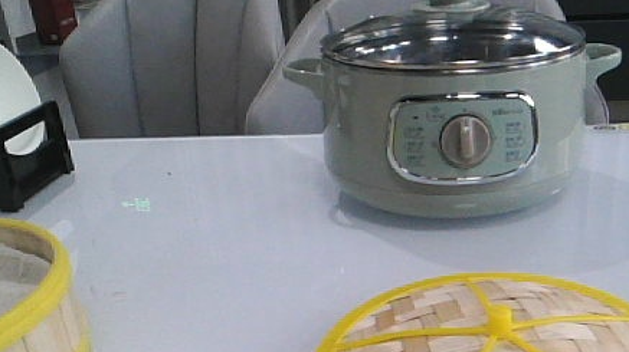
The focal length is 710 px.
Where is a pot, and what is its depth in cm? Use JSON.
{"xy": [452, 98], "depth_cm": 54.8}
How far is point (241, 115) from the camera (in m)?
1.461
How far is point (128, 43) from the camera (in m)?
1.496
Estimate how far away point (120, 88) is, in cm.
150.3
